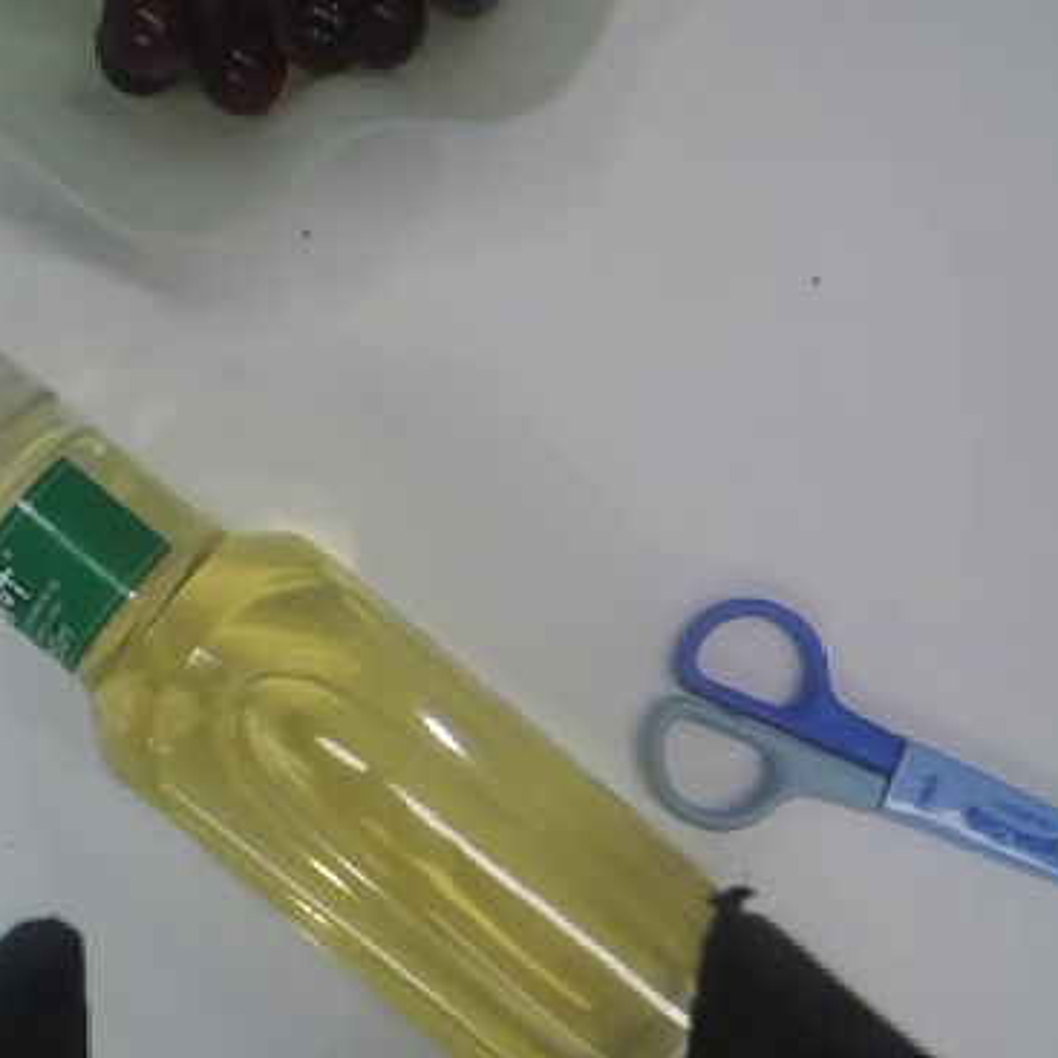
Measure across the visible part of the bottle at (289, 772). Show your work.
Physical size ≈ 5.6 cm
Opposite edges: (216, 859), (410, 630)
Size in the image = √((410 − 216)² + (859 − 630)²) = 300 px
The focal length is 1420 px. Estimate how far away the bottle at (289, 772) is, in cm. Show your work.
Distance = focal length × physical size / size in the image = 1420 × 5.6 / 300 = 26.5 cm
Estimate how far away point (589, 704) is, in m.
0.32
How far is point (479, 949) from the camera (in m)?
0.26
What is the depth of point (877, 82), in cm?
32.4
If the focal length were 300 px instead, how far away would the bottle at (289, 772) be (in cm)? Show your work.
Distance = focal length × physical size / size in the image = 300 × 5.6 / 300 = 5.6 cm
